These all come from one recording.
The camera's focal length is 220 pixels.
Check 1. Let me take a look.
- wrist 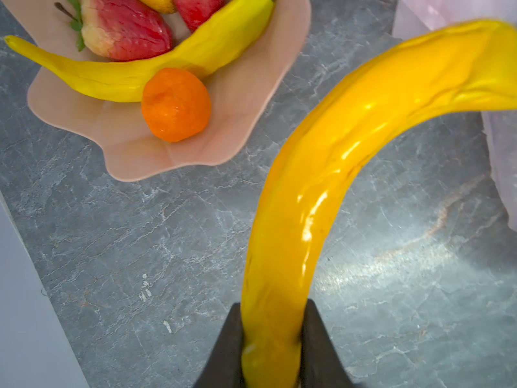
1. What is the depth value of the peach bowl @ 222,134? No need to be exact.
Approx. 19cm
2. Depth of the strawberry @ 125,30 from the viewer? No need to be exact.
Approx. 19cm
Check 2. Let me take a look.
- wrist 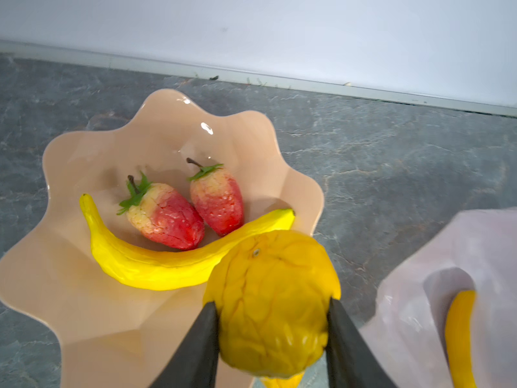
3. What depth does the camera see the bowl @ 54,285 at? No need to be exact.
Approx. 18cm
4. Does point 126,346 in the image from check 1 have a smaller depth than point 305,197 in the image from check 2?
No
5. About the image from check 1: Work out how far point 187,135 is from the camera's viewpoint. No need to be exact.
Approx. 19cm
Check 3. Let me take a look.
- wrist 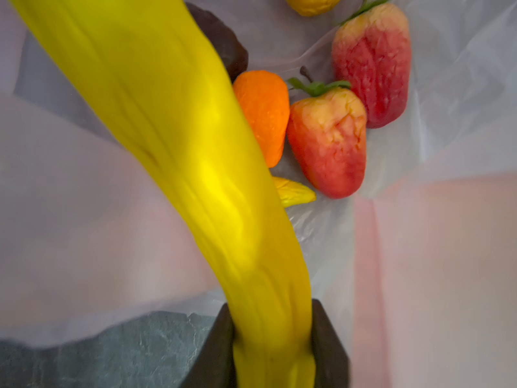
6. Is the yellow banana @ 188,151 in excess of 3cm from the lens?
Yes
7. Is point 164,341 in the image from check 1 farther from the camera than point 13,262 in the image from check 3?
Yes
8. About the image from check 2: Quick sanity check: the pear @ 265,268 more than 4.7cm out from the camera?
Yes
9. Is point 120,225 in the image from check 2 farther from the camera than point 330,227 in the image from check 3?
Yes
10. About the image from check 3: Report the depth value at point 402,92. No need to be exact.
Approx. 15cm
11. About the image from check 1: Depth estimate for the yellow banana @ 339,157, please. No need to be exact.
Approx. 7cm
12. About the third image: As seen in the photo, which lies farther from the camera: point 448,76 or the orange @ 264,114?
Point 448,76
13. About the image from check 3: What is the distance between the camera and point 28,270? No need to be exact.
Approx. 19cm
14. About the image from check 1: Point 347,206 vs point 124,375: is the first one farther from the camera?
No
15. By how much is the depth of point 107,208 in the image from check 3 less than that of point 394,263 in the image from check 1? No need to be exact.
4cm
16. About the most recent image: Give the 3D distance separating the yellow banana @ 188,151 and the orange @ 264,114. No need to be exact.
Approx. 8cm
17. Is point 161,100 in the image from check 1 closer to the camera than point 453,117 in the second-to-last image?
Yes
